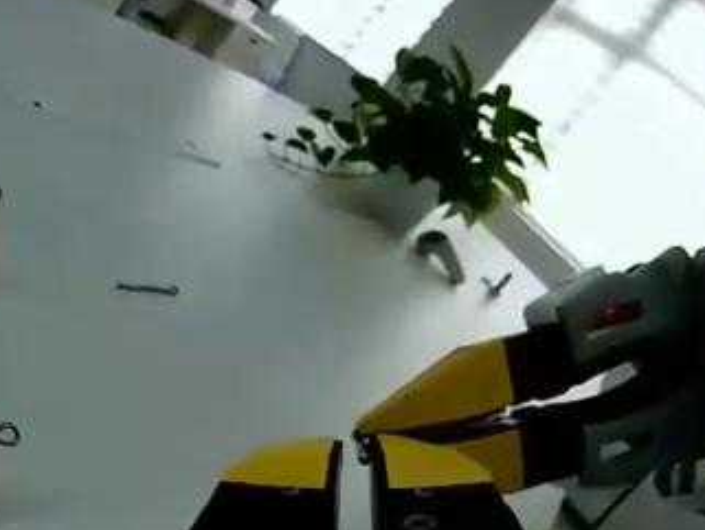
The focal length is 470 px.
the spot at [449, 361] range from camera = 131 millimeters
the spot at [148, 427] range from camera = 224 millimeters
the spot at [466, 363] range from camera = 129 millimeters
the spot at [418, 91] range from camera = 893 millimeters
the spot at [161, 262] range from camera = 344 millimeters
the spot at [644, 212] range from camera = 2032 millimeters
